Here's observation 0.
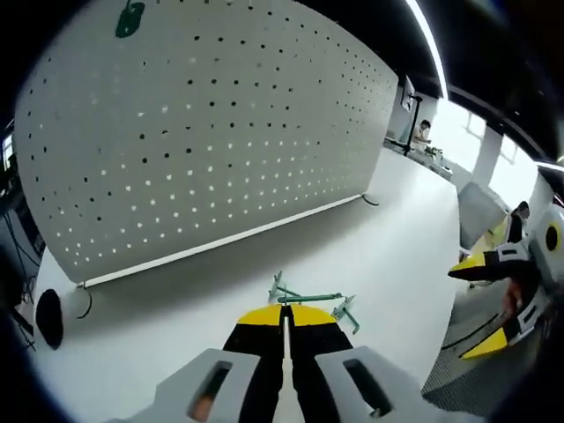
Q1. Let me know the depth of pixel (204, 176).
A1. 208 mm

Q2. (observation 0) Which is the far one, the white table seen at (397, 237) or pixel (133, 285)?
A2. the white table seen at (397, 237)

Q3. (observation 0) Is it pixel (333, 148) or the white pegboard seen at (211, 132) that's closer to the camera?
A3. the white pegboard seen at (211, 132)

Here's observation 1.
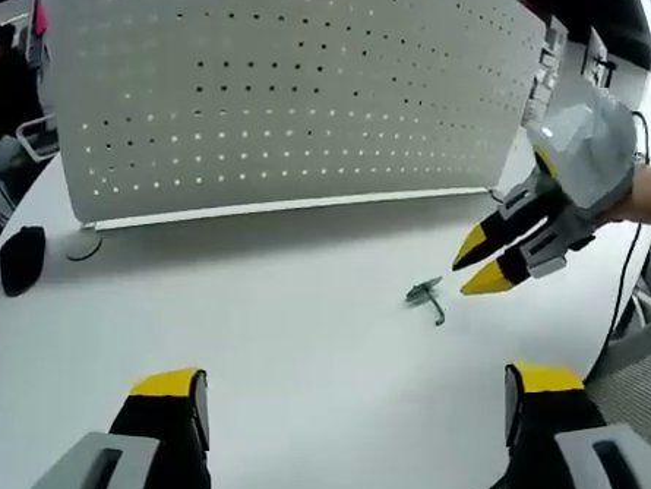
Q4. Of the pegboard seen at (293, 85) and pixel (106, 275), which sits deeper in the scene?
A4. the pegboard seen at (293, 85)

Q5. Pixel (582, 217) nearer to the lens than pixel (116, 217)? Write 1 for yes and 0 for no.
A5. 1

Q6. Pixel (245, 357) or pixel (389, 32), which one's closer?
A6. pixel (245, 357)

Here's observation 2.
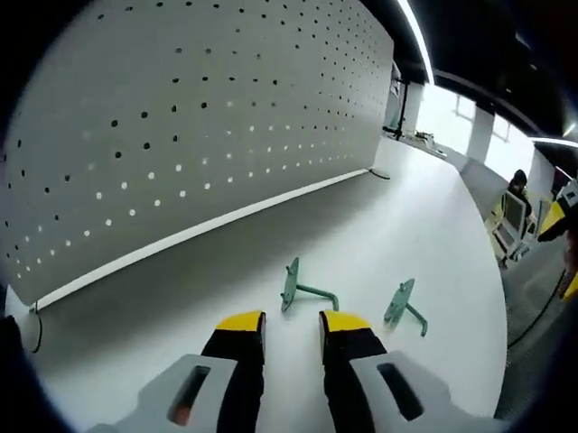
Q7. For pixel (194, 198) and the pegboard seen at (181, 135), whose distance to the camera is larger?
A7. pixel (194, 198)

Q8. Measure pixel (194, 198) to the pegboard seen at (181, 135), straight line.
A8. 63 mm

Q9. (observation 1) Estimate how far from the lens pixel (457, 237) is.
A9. 399 mm

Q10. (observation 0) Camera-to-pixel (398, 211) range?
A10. 479 mm

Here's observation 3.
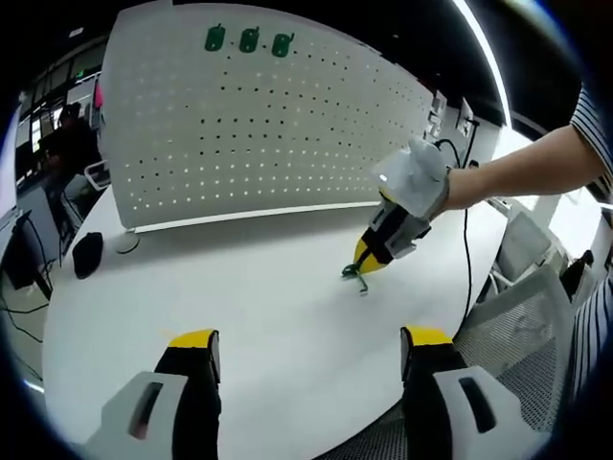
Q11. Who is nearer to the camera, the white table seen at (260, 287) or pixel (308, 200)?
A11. the white table seen at (260, 287)

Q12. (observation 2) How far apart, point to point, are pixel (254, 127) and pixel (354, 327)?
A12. 188 mm

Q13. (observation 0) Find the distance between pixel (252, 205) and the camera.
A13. 282 mm

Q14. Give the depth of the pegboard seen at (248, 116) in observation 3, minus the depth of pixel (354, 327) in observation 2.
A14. 185 mm

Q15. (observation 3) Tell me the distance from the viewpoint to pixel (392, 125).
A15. 399 mm

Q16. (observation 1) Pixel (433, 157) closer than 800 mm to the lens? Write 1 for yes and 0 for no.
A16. 1

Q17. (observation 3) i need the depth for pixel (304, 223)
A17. 390 mm

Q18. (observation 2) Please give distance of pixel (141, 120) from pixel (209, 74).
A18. 66 mm

